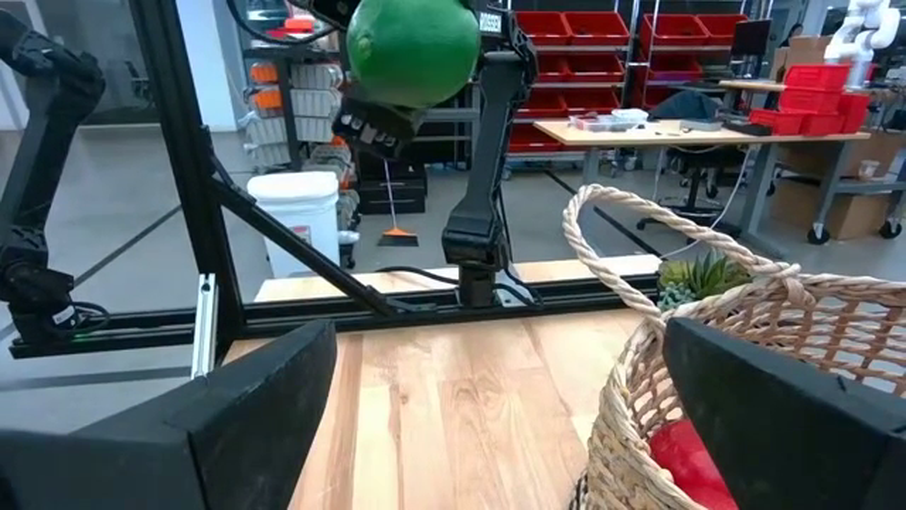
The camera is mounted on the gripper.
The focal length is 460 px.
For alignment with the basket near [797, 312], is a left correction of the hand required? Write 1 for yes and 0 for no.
0
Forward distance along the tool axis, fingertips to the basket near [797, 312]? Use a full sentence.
Depth-wise, along the approach, the basket near [797, 312] lies in front of the fingers by 21.5 cm.
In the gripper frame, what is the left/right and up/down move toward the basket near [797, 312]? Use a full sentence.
In the end effector's frame, pointing the fingers straight at the basket near [797, 312] calls for a shift of 25.1 cm right and 10.6 cm down.
